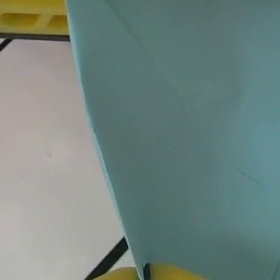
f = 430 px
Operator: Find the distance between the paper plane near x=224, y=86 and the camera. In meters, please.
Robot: About 0.132 m
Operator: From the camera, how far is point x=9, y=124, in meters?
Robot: About 0.162 m
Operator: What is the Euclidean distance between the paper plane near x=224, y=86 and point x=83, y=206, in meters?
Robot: About 0.059 m
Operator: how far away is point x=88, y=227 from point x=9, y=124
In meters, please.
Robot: About 0.054 m
